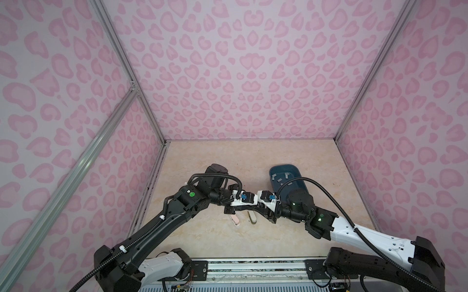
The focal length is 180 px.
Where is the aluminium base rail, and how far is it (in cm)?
(318, 271), 74.4 cm
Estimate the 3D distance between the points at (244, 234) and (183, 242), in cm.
28.1
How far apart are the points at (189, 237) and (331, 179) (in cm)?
81.2
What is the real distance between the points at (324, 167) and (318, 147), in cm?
17.3
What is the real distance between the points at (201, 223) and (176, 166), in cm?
39.8
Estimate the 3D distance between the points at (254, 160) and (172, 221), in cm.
72.7
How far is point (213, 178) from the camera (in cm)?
53.6
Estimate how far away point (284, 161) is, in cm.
112.2
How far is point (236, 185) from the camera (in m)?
0.621
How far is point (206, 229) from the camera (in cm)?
86.2
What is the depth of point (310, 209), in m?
0.566
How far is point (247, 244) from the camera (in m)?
0.823
